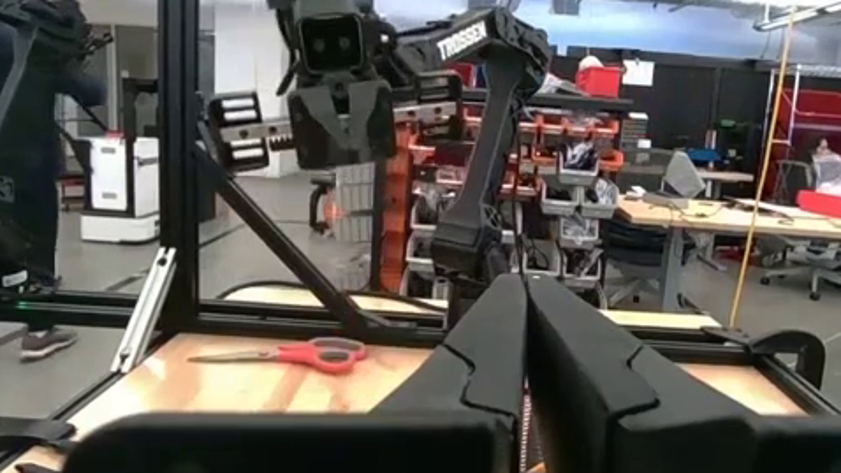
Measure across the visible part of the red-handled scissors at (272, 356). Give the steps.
Actual span ≈ 18.7 cm
Endpoints: (197, 356), (366, 356)
Span in the image = 366 - 197 = 169 px
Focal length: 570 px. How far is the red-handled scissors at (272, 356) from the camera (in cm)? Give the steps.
Distance from the camera = focal length · actual span / span in the image = 570 · 18.7 / 169 = 63.1 cm
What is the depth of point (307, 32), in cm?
40.6
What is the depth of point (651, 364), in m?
0.067
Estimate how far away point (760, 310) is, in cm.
337.3
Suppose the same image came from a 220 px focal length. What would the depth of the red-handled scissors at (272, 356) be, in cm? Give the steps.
Distance from the camera = focal length · actual span / span in the image = 220 · 18.7 / 169 = 24.3 cm
